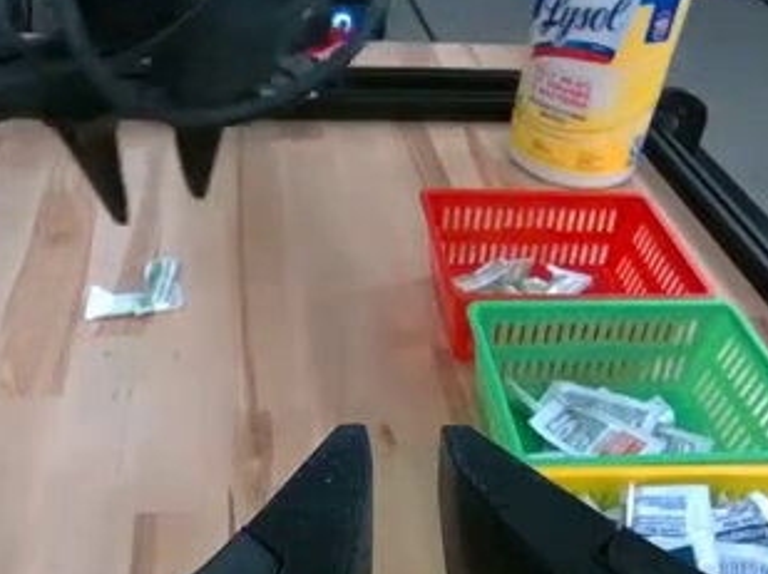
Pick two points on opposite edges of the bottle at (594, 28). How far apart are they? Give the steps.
Real size ~ 10.1 cm
Opposite edges: (535, 16), (674, 45)
Apparent size = sqrt((674 - 535)**2 + (45 - 16)**2) = 142 px
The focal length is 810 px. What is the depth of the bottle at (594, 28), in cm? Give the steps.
Depth = focal length * real size / apparent size = 810 * 10.1 / 142 = 57.6 cm
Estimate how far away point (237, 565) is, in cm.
6.7
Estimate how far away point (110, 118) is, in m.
0.34
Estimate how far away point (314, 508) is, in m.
0.08
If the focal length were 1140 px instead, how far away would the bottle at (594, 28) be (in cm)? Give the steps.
Depth = focal length * real size / apparent size = 1140 * 10.1 / 142 = 81.1 cm
